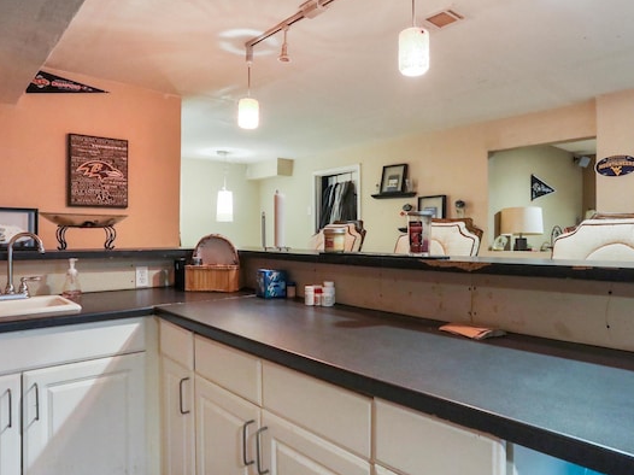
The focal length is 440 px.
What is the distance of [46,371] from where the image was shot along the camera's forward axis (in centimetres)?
164

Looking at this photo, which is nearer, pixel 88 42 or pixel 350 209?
pixel 88 42

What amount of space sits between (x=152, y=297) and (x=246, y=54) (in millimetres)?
1548

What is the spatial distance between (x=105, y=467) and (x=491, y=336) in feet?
5.09

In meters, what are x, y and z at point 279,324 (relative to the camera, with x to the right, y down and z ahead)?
(-0.13, 0.29, 1.48)

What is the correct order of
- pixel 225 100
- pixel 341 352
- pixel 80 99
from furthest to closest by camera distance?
pixel 225 100, pixel 80 99, pixel 341 352

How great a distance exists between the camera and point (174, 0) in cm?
204

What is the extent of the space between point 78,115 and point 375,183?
347 centimetres

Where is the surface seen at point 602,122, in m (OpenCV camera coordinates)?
(2.32, -0.94, 3.43)

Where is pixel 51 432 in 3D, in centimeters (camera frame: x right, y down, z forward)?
(-97, 71, 166)

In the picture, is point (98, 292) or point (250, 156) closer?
point (98, 292)

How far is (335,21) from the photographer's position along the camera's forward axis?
7.35ft

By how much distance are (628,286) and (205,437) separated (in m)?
1.38

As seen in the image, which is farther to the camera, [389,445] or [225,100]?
[225,100]

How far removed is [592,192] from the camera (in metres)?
6.26

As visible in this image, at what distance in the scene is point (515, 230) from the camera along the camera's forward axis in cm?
435

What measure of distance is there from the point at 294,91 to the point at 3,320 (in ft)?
8.26

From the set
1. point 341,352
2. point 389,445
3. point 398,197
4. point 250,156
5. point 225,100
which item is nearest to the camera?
point 389,445

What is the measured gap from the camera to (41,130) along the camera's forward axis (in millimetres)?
2983

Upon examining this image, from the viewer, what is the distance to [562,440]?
0.65m

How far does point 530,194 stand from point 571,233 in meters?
3.60

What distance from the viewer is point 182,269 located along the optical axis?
95.8 inches

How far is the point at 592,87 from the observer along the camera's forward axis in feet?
10.5
